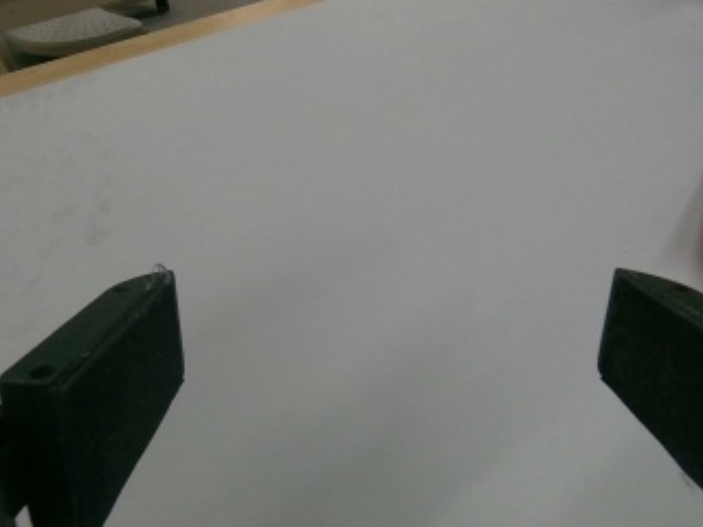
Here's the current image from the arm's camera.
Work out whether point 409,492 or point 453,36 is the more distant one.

Point 453,36.

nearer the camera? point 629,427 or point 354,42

Point 629,427.

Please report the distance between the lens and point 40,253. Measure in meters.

0.226 m.

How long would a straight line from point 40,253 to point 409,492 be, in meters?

0.200 m.

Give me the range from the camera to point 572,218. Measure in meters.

0.233 m.

